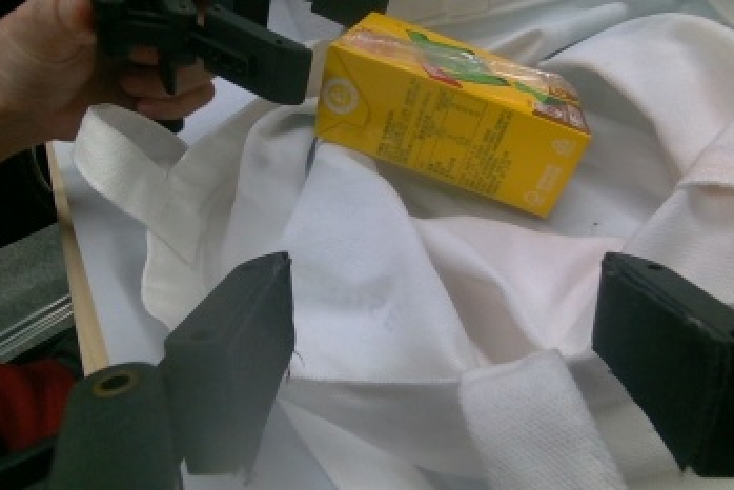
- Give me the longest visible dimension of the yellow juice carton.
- 11 cm
